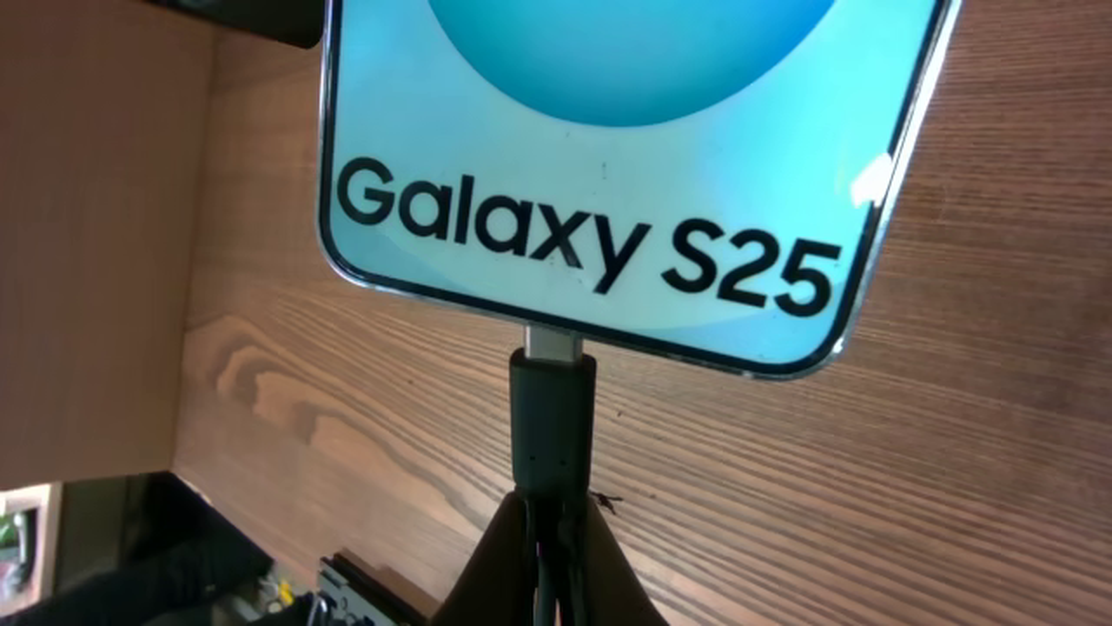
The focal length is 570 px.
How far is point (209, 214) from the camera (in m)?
0.723
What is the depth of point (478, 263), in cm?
7.2
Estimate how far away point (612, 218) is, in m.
0.066
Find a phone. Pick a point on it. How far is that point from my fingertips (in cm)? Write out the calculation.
Where the fingertips would meet: pixel (549, 518), depth ~ 9.5 cm
Phone: pixel (615, 164), depth ~ 6.5 cm
Forward = object depth - fingertip depth = 6.5 - 9.5 = -3.0 cm
Right of the fingertips ~ 0.8 cm
Down from the fingertips ~ -5.2 cm
Total distance = sqrt(forward**2 + right**2 + down**2) = sqrt((-3.0)**2 + 0.8**2 + (-5.2)**2) = 6.1 cm
